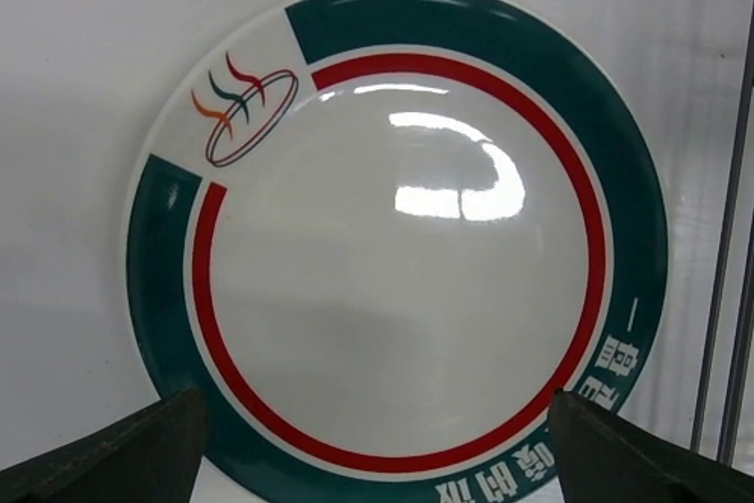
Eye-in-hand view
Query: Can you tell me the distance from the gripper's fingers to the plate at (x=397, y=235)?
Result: Around 9.2cm
